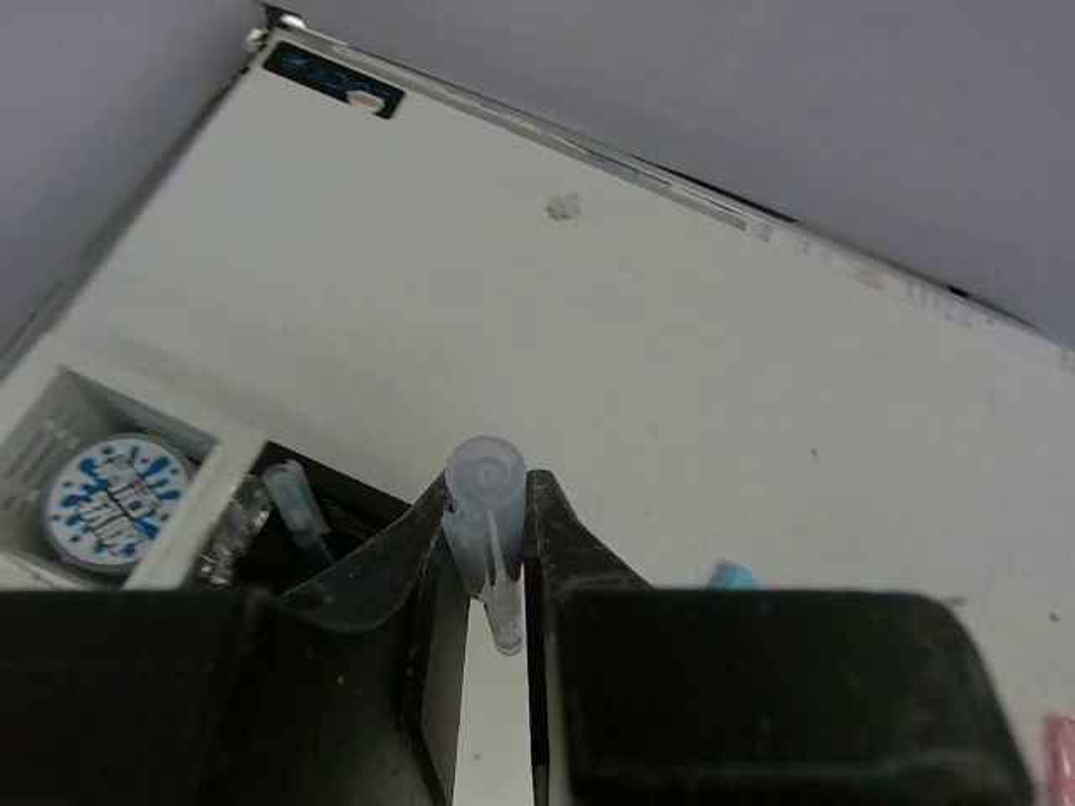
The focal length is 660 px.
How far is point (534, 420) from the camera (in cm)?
45.2
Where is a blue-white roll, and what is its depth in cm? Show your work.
Pixel: (116, 487)
Opposite edges: (68, 561), (153, 439)
Size in the image = √((153 - 68)² + (561 - 439)²) = 149 px
Physical size ≈ 6.3 cm
Distance = focal length · physical size / size in the image = 660 · 6.3 / 149 = 27.9 cm
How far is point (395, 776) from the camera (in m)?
0.07
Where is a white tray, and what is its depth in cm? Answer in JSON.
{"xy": [187, 541], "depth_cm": 26.4}
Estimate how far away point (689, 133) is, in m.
0.53
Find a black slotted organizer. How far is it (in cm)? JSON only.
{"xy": [345, 526], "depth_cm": 29.9}
